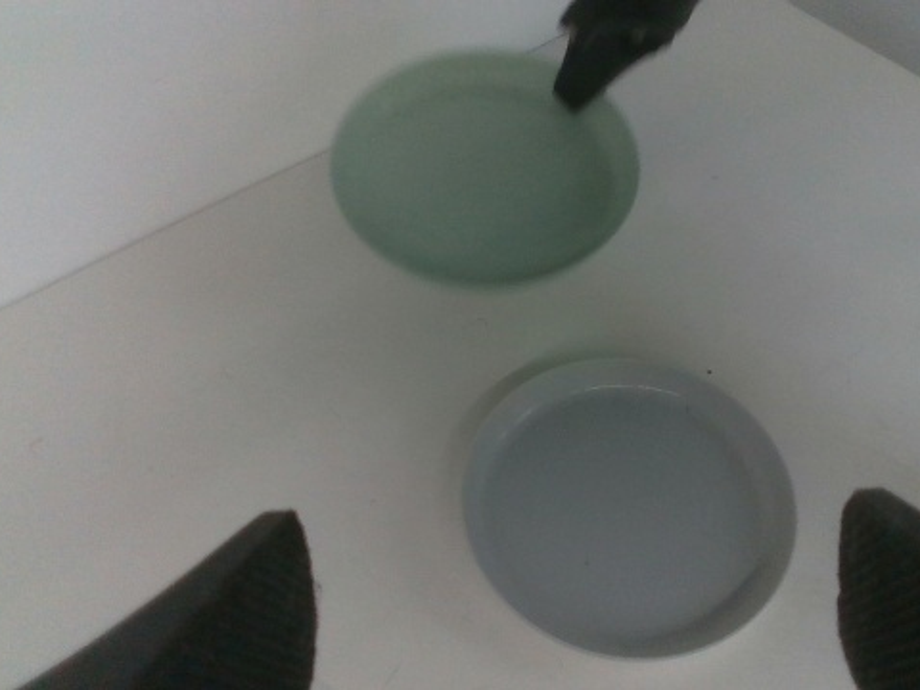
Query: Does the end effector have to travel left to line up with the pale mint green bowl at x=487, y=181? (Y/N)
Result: Y
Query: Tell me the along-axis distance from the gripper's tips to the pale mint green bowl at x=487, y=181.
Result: Roughly 0.436 m ahead of the tips.
